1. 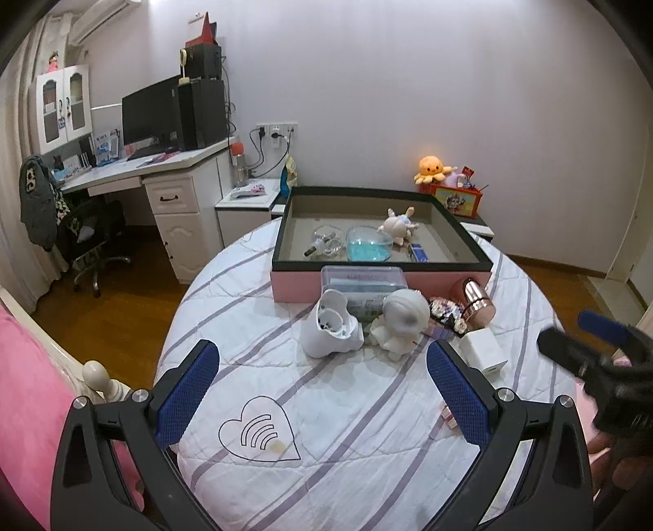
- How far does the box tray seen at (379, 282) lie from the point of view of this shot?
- The box tray seen at (379, 282) sits about 248 millimeters away.
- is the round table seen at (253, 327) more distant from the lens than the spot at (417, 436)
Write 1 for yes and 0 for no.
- 1
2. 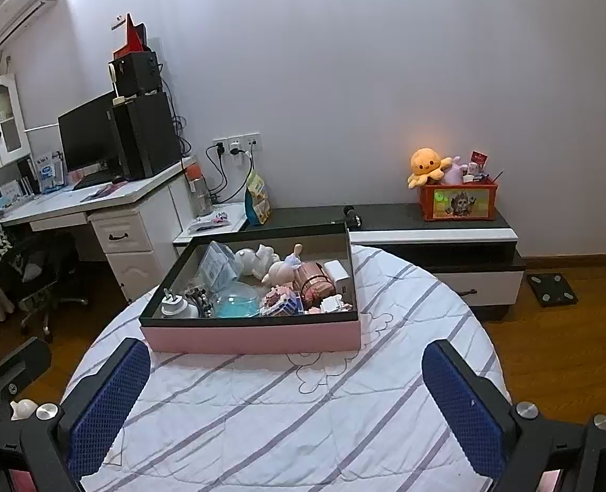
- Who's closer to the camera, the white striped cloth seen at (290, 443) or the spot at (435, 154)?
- Going with the white striped cloth seen at (290, 443).
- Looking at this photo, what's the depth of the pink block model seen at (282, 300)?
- The depth is 409 millimeters.
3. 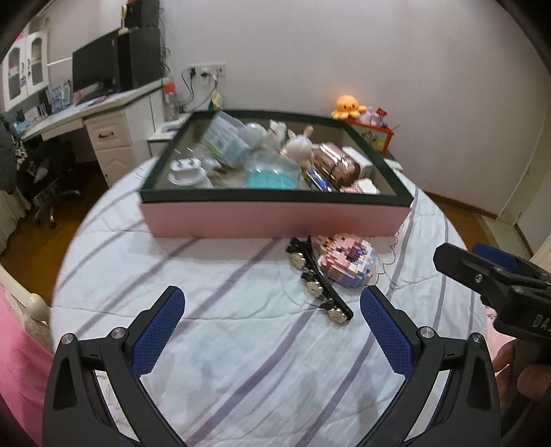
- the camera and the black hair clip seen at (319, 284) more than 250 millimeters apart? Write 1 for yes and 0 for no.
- 0
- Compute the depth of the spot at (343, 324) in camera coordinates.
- Approximately 156 millimeters.
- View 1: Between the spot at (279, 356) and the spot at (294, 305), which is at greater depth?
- Probably the spot at (294, 305).
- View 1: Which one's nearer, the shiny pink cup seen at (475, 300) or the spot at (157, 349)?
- the shiny pink cup seen at (475, 300)
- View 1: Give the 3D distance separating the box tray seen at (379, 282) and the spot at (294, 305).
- Close to 104 millimeters.
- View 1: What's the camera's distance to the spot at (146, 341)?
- Roughly 1006 millimeters from the viewpoint.
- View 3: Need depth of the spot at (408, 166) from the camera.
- Somewhere near 1417 millimeters.
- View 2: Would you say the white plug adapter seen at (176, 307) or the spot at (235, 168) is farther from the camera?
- the spot at (235, 168)
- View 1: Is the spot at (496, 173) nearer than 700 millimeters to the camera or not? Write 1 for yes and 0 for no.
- 0
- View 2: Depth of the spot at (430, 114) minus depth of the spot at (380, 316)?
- Approximately 884 millimeters.
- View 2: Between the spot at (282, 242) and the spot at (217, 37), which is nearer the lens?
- The spot at (282, 242) is closer.
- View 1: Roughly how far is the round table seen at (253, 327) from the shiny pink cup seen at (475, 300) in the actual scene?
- Straight line: 256 millimeters.
